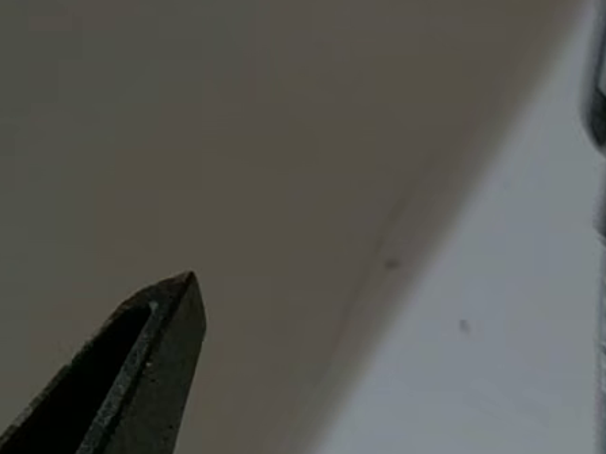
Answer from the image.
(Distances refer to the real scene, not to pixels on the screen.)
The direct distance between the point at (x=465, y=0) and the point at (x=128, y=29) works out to 157 millimeters.
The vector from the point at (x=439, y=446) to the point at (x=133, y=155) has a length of 194 millimeters.
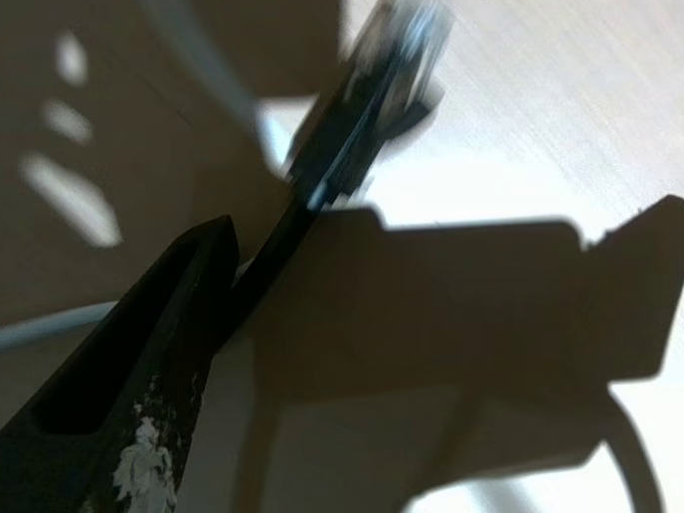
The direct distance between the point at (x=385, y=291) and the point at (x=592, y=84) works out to 65 millimeters.
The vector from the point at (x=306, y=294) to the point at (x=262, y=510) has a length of 50 millimeters.
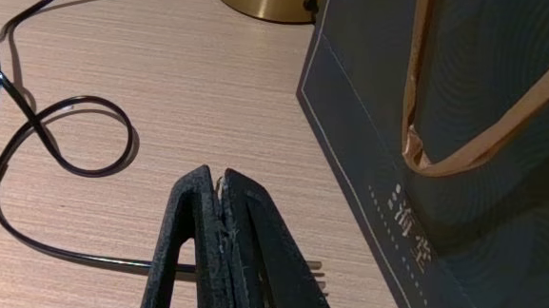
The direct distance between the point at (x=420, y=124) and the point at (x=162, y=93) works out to 207 millimeters.
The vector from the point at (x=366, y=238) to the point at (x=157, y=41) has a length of 233 millimeters.
